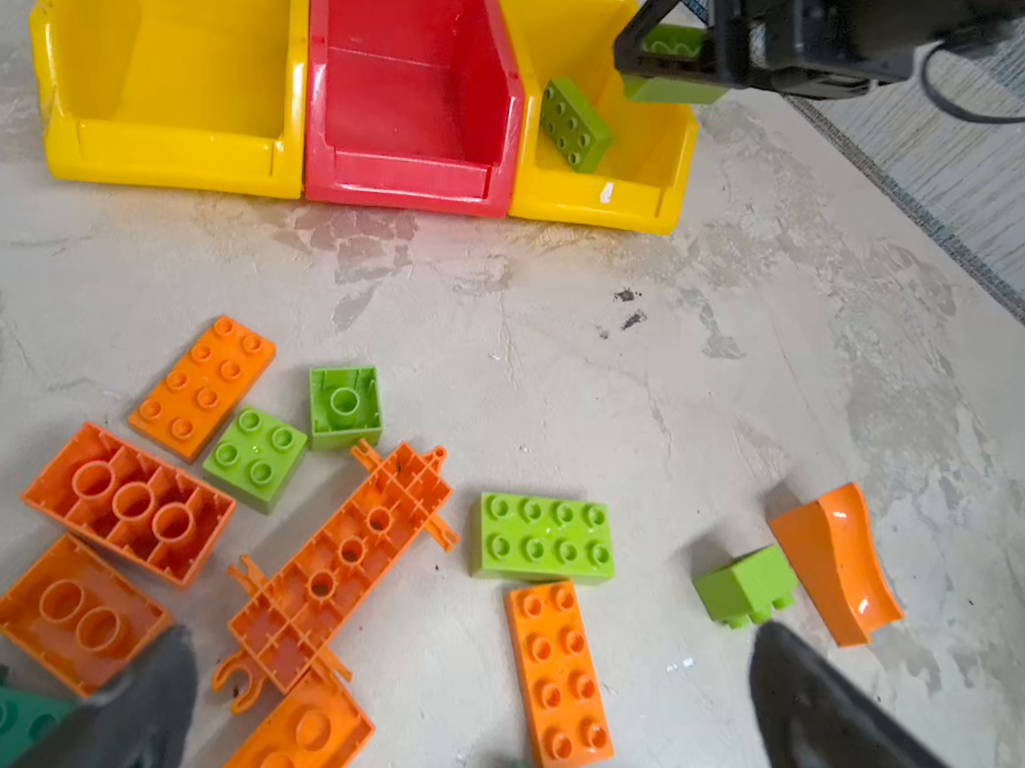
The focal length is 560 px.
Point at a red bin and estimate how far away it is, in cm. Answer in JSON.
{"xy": [416, 94], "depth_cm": 42.4}
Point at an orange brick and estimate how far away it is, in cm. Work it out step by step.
Pixel: (573, 742)
Opposite edges: (520, 685), (594, 668)
Size in pixels = √((594 − 520)² + (685 − 668)²) = 76 px
Actual size ≈ 3.3 cm
Depth = focal length × actual size / size in pixels = 560 × 3.3 / 76 = 24.3 cm
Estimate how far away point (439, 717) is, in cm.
22.7
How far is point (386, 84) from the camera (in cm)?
41.9
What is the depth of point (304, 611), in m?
0.220
